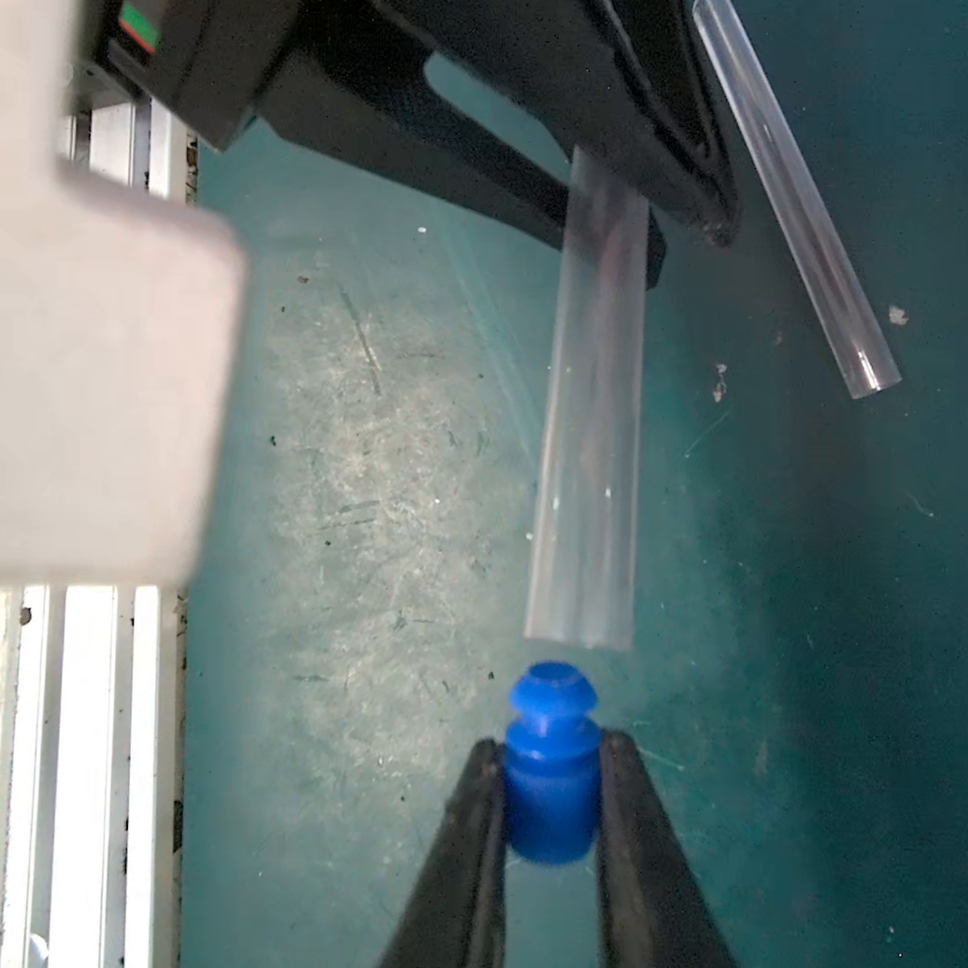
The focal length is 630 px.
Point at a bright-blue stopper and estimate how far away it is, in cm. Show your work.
Location: (548, 773)
Edge pixels: (505, 761), (598, 765)
Apparent size = sqrt((598 - 505)**2 + (765 - 761)**2) = 93 px
Physical size ~ 1.3 cm
Depth = focal length * physical size / apparent size = 630 * 1.3 / 93 = 8.8 cm
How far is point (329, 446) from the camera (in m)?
0.235
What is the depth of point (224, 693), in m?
0.224
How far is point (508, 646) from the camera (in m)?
0.211
